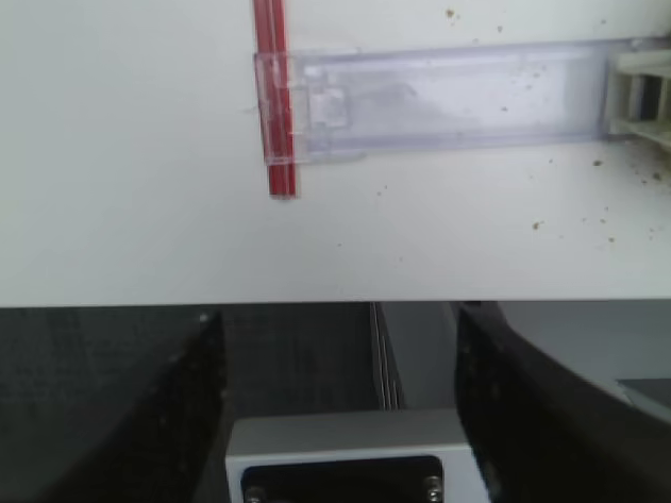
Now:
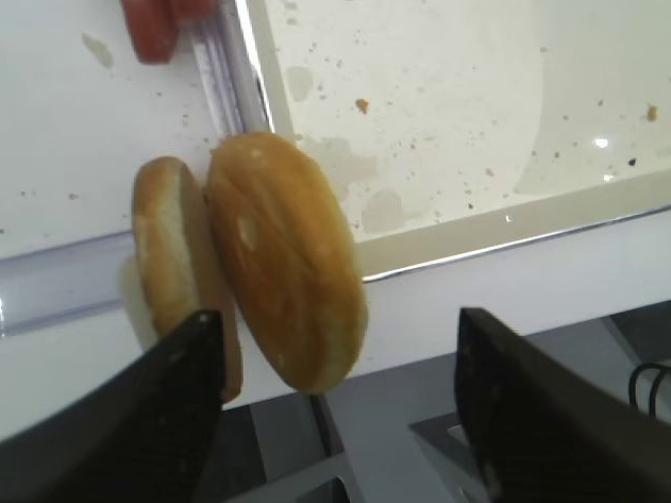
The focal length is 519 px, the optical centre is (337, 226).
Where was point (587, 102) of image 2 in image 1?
out of view
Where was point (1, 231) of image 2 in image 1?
[450, 14]
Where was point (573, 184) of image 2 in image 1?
out of view
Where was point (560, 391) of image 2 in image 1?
on the gripper
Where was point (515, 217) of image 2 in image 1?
out of view
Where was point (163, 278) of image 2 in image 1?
out of view
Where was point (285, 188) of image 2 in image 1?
out of view
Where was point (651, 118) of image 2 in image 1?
out of view
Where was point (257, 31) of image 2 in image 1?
out of view
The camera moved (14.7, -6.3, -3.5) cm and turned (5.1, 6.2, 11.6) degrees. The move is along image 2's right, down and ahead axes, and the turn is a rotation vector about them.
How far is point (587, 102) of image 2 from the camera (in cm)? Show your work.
Match in image 1: out of view, so can't triangulate
Depth by eye ≈ 23.8 cm
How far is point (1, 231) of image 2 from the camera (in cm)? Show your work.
Match in image 1: (450, 14)
Lens distortion: small
With the camera's turn undone = (450, 14) rotated by (-5.1, -6.2, -11.6) degrees = (352, 56)
Disparity in x = 352 - 1 = 351 px
Pixels from centre = 352 - 337 = 15 px
Depth = (focal length · move right - pixels from centre · move ahead) / disparity = (519 · 14.7 - 15 · (-3.5)) / 351 = (7629.3 - (-52.5)) / 351 = 7681.8 / 351 = 21.9 cm
